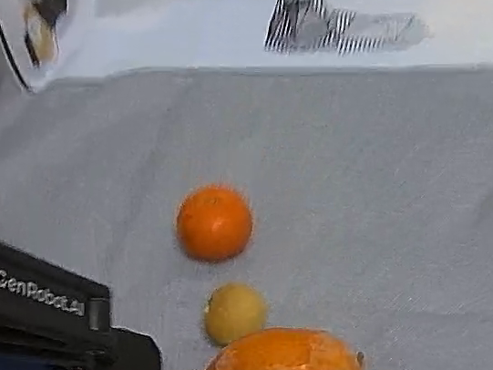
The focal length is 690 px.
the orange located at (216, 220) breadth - 38 mm
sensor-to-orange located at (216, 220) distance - 330 mm
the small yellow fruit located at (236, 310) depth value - 293 mm
